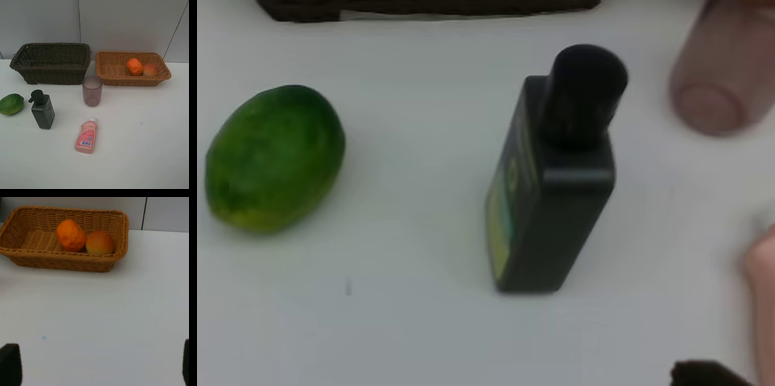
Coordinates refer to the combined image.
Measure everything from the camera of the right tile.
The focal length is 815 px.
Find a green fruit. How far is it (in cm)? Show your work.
Pixel: (274, 157)
Edges: (218, 217), (330, 104)
Apparent span = √((330 - 218)² + (217 - 104)²) = 159 px
True span ≈ 8.1 cm
Depth = focal length × true span / apparent span = 815 × 8.1 / 159 = 41.5 cm
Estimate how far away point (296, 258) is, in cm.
43.2
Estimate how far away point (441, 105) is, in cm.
50.2
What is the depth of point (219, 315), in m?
0.409
